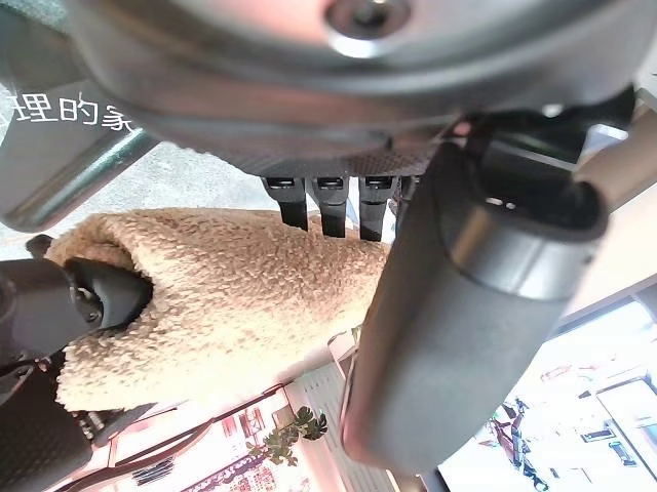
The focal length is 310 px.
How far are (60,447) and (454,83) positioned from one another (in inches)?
7.56

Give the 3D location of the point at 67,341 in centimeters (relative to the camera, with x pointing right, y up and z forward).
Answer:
(-9.4, -2.8, 10.4)

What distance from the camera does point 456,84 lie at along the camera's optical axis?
4.5 centimetres

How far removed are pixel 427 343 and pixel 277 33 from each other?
0.06 metres

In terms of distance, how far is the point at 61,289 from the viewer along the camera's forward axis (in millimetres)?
101

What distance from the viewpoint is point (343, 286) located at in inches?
5.48

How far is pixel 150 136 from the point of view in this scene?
0.30 meters

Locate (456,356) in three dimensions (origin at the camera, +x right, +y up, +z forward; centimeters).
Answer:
(2.1, -1.9, 6.1)

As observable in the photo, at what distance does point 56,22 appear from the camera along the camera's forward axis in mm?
211

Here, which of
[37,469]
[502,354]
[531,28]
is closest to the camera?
[531,28]

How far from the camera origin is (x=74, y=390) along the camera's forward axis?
0.11 meters

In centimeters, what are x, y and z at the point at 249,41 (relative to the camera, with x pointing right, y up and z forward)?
(-1.3, 2.9, 4.1)

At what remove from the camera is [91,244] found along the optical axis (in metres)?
0.12

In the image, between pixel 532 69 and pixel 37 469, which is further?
pixel 37 469

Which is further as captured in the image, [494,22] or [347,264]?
[347,264]

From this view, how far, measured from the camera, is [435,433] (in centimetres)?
7.5

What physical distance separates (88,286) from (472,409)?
0.411ft

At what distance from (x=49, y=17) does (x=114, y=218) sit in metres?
0.21

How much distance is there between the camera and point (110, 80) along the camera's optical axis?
0.161 feet

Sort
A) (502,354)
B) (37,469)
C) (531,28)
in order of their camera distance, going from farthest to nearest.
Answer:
(37,469), (502,354), (531,28)

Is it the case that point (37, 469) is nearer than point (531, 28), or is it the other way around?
point (531, 28)

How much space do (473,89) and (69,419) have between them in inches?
7.59

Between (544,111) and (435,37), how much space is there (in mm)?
22
